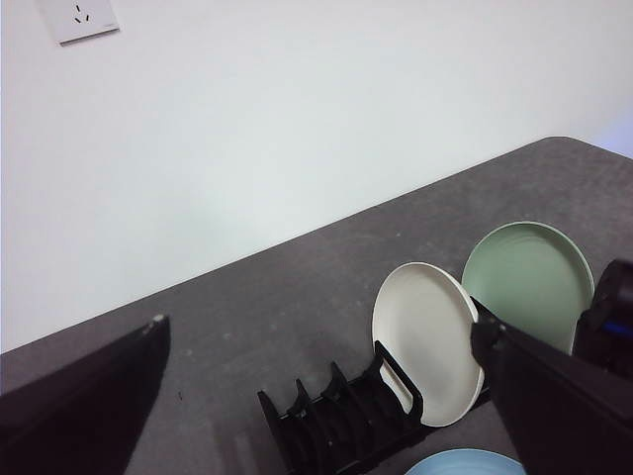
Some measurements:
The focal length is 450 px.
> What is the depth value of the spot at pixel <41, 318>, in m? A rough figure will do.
0.83 metres
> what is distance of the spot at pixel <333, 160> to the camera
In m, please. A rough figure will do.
0.92 metres
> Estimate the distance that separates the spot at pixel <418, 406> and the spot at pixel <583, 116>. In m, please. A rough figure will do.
0.98 metres
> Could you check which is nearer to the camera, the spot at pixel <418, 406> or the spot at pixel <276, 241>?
the spot at pixel <418, 406>
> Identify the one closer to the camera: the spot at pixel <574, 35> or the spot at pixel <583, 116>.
the spot at pixel <574, 35>
